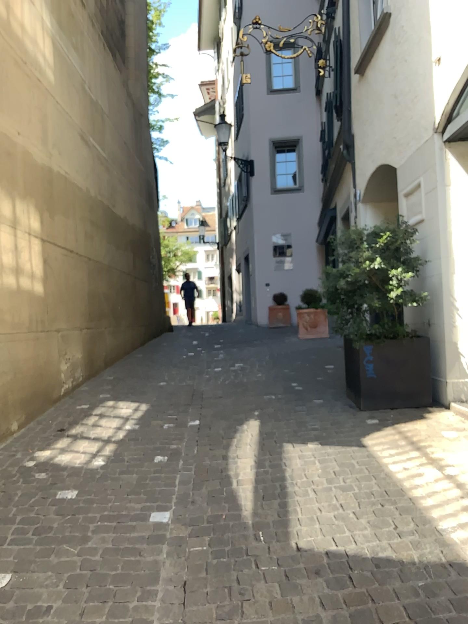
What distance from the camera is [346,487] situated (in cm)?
300

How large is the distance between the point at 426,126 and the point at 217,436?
3302mm

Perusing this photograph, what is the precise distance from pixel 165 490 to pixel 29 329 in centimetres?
221

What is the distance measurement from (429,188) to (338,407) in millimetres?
2116

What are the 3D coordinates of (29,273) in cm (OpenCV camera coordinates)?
(-183, -33, 467)

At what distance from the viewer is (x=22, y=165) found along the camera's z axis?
15.3 feet

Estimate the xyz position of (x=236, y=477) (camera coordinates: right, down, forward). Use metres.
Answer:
(0.01, 1.05, 3.27)

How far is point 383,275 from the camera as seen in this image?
4434 millimetres

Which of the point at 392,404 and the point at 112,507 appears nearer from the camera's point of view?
the point at 112,507

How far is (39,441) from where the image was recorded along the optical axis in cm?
399

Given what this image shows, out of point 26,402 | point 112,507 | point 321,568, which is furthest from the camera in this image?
point 26,402

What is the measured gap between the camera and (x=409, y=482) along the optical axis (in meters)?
2.99

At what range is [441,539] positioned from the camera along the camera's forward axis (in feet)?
7.91

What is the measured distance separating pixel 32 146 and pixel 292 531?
4.16 meters

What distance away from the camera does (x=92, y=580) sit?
2.26 m

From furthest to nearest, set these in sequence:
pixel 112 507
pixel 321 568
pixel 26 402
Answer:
1. pixel 26 402
2. pixel 112 507
3. pixel 321 568

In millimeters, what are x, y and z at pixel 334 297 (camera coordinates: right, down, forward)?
(911, -118, 4820)

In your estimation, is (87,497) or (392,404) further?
(392,404)

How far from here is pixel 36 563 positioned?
2387 millimetres

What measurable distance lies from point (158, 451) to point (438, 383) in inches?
103

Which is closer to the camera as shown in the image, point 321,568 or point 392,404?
point 321,568

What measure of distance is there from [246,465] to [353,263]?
2.13m

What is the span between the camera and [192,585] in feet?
7.26
